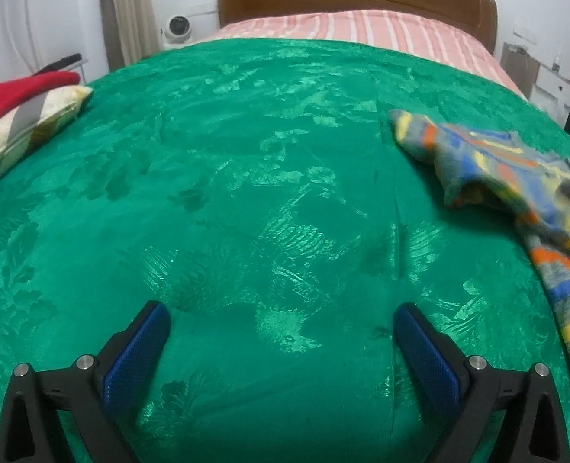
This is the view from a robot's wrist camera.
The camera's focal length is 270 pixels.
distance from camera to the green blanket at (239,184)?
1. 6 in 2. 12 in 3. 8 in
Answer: 1.
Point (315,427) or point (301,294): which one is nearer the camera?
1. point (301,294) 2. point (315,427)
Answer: 2.
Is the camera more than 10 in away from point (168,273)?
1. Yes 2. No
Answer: 2.
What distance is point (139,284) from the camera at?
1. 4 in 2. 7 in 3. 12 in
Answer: 1.
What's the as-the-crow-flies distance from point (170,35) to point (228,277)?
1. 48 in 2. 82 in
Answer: 2.
